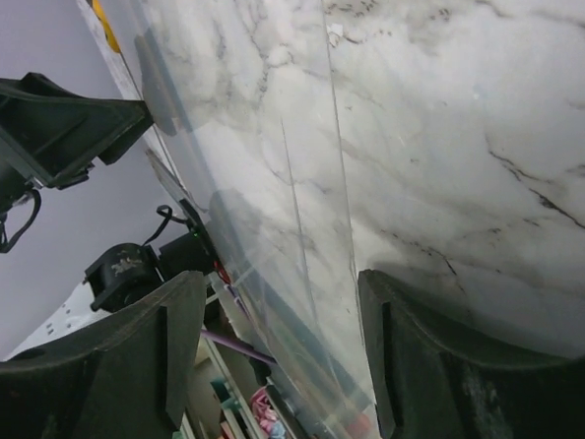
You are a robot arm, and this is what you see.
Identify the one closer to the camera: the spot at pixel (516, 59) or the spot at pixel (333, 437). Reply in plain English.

Between the spot at pixel (516, 59) and the spot at pixel (333, 437), the one closer to the camera is the spot at pixel (516, 59).

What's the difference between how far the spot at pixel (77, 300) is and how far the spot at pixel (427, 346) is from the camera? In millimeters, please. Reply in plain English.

From the camera, the spot at pixel (77, 300) is more distant than the spot at pixel (427, 346) by 378mm.

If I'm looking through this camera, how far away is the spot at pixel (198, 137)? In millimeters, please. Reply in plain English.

Seen from the camera, the spot at pixel (198, 137) lies at a depth of 292mm.

